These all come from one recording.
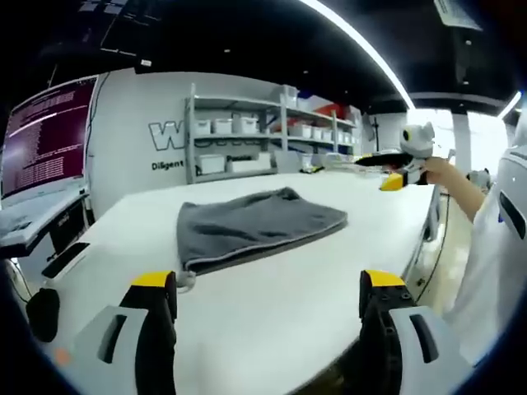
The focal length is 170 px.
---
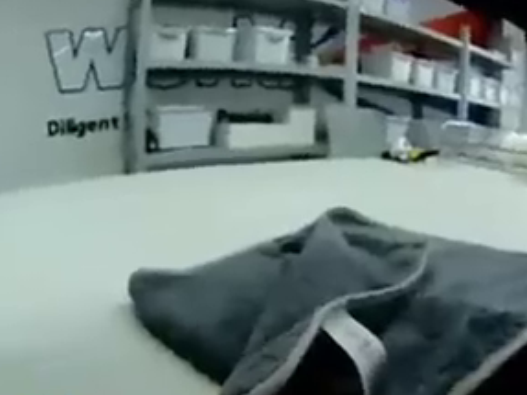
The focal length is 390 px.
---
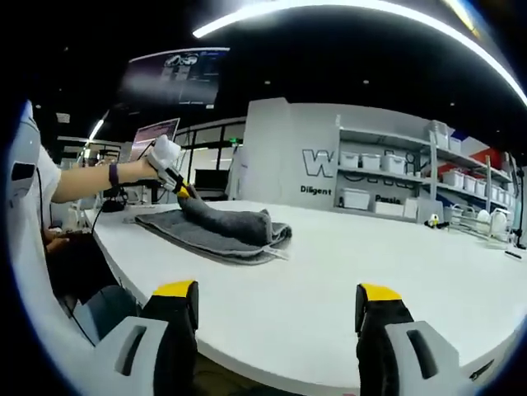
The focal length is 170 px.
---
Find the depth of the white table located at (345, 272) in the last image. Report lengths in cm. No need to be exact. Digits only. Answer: 24
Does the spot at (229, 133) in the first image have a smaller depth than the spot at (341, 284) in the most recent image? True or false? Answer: false
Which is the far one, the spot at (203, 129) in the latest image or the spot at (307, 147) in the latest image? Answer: spot at (203, 129) in the latest image
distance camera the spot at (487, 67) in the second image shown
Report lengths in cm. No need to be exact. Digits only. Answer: 451
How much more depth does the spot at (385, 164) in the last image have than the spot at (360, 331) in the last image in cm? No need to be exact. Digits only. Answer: 199
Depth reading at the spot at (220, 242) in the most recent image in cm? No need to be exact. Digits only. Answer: 29
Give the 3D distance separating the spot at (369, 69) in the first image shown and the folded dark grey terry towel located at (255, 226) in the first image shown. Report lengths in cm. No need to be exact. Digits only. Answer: 448
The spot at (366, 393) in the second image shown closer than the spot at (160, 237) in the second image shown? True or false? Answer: true
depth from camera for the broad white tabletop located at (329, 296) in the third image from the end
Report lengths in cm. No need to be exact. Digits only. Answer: 16
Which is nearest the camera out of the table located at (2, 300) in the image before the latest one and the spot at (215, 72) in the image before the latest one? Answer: table located at (2, 300) in the image before the latest one
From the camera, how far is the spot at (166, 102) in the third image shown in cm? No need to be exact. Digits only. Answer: 56
